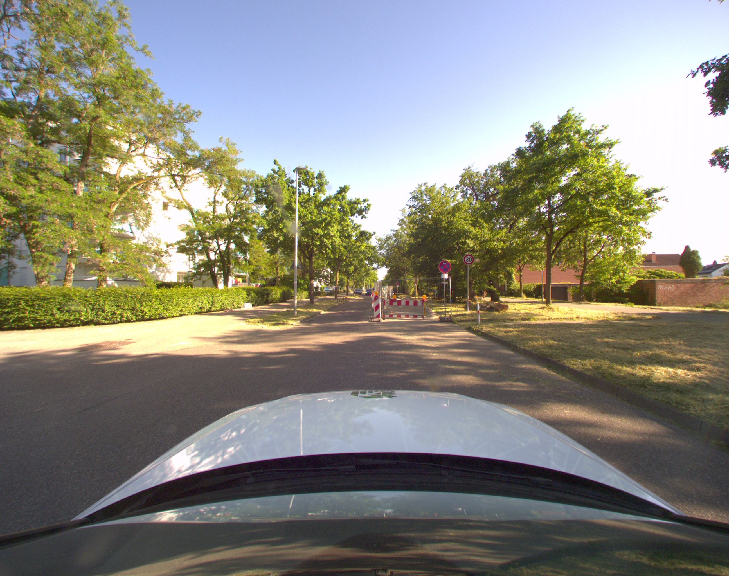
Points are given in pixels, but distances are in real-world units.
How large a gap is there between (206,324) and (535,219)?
17.2 meters

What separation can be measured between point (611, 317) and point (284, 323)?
48.3ft

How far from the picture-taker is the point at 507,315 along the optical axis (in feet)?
43.1

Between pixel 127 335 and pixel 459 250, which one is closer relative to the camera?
pixel 127 335

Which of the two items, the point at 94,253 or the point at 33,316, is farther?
the point at 94,253

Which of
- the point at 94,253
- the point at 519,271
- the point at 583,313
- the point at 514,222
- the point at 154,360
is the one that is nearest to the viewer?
the point at 154,360

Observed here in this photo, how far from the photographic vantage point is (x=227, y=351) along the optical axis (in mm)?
7288

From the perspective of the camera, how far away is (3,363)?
6431 mm

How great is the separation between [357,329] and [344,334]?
133 centimetres

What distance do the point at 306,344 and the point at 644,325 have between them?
11.3 meters

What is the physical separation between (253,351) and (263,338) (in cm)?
223

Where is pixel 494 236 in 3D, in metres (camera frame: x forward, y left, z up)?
(20.23, -9.22, 3.63)

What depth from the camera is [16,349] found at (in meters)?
7.62

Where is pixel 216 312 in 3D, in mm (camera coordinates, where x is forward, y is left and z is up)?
(17116, 9636, -1622)

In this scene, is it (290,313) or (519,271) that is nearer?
(290,313)

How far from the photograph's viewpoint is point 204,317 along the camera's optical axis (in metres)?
14.4

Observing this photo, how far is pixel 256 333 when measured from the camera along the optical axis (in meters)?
10.4

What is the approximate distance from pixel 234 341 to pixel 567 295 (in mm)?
40517

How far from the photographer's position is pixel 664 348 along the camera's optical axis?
5.64 metres

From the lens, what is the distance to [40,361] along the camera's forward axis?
6517 mm

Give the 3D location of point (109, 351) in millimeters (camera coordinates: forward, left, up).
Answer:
(7458, 7117, -1746)

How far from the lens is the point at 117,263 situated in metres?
16.5

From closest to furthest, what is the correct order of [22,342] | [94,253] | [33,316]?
[22,342] < [33,316] < [94,253]
